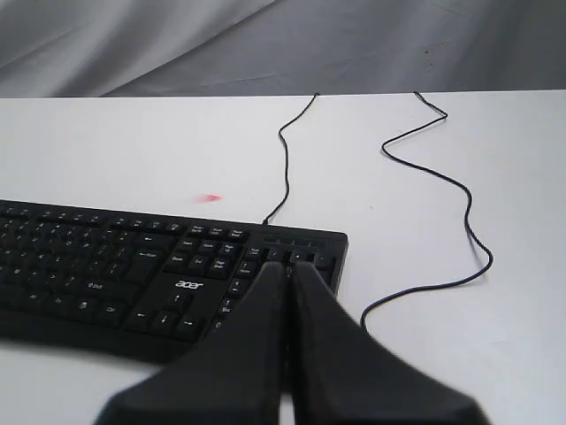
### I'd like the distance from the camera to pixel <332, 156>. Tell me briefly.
Pixel <332, 156> sits about 53.1 cm away.

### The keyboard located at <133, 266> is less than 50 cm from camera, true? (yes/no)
yes

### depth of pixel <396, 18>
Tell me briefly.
111.1 cm from the camera.

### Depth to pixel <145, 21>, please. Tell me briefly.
120.0 cm.

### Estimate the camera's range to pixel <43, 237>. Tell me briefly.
40.8 cm.

